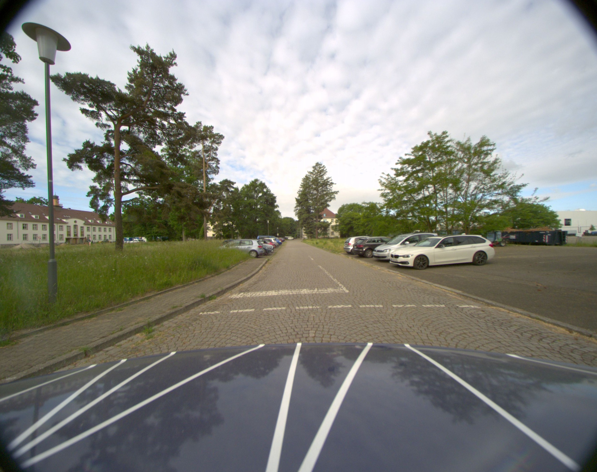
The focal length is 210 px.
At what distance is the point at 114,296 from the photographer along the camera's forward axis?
4.90 metres

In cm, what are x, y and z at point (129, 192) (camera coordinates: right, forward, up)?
(-1273, 1571, 342)

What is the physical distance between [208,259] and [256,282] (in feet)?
9.70

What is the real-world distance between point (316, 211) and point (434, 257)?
70.6 metres

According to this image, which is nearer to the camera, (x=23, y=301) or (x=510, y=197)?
(x=23, y=301)

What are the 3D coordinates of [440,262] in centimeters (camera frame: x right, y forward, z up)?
(617, 921, -107)

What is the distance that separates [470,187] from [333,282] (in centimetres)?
2275

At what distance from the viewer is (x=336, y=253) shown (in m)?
20.8

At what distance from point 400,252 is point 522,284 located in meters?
4.27

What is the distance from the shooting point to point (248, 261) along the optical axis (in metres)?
13.8

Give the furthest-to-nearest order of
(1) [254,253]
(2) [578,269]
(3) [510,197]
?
(3) [510,197]
(1) [254,253]
(2) [578,269]

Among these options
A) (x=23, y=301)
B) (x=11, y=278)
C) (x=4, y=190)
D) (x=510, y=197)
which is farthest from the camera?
(x=4, y=190)

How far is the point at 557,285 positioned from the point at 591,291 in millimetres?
668

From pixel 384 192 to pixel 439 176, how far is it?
406 centimetres

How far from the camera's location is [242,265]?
481 inches

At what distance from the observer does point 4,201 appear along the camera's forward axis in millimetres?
34272

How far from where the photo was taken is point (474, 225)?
764 inches

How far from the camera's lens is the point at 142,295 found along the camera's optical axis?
5.46 meters

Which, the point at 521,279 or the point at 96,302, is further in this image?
the point at 521,279

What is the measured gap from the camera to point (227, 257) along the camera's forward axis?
11341 mm

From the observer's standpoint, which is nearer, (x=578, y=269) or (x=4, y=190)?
(x=578, y=269)

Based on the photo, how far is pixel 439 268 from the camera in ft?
32.9

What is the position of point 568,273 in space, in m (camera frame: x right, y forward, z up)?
(9.82, 7.67, -1.27)
